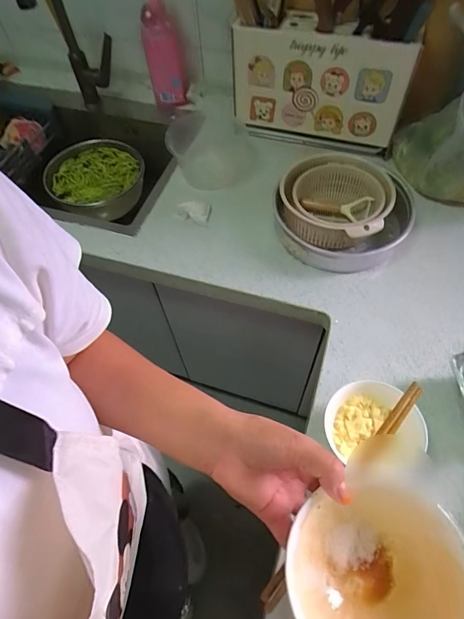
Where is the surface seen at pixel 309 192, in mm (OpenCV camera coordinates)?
(166, -252, 832)

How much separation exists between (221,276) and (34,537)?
0.538 metres

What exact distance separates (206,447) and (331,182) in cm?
65.9

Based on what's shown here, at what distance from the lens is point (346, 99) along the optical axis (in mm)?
792

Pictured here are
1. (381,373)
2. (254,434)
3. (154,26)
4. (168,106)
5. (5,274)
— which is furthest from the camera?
(168,106)

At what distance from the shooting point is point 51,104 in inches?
42.07

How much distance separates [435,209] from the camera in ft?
2.584

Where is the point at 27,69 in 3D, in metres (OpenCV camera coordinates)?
(-0.578, -0.678, 1.091)

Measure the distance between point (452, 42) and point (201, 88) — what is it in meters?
0.573

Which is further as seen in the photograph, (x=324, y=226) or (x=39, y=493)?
(x=324, y=226)

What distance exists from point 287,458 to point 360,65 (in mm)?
743

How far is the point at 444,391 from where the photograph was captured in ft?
1.925

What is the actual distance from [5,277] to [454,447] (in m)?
0.598

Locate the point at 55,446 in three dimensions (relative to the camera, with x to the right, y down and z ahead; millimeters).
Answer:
(-105, 81, 229)

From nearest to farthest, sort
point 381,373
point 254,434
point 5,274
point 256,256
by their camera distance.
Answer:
point 5,274
point 254,434
point 381,373
point 256,256

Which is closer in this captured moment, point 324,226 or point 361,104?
point 324,226

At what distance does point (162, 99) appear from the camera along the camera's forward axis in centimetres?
101.1

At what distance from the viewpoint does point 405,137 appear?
825mm

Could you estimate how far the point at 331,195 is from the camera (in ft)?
2.739

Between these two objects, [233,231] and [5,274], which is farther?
[233,231]

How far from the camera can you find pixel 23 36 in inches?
40.39

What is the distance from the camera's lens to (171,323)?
861 mm

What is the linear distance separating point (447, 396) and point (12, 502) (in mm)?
579
